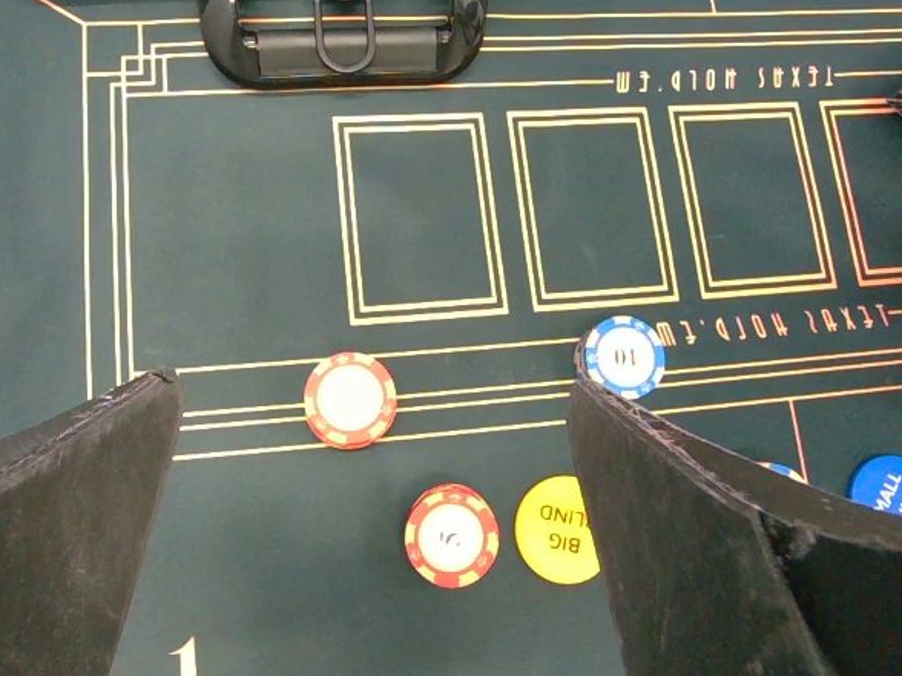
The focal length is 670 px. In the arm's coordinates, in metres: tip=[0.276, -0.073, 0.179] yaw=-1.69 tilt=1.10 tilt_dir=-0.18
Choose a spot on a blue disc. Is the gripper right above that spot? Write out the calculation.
Blue disc: at (892, 485)
Where the gripper would land: (342, 422)
Error right in the picture ~ 0.277 m
Error up in the picture ~ -0.027 m
Picture right, in the arm's axes = (cos(yaw), sin(yaw)) = (cos(-1.69), sin(-1.69)) = (-0.119, -0.993)
Picture up, in the arm's axes = (-sin(yaw), cos(yaw)) = (0.993, -0.119)
Move = error right * picture right + error up * picture up = 0.277 * (-0.119, -0.993) + (-0.027) * (0.993, -0.119) = (-0.060, -0.272) m
Goal = tip + move = (0.276, -0.073) + (-0.060, -0.272) = (0.216, -0.345) m
Length of the move = sqrt((-0.060)**2 + (-0.272)**2) = 0.279 m
Lined up (within 0.02 m)? 0.279 >= 0.02, so no
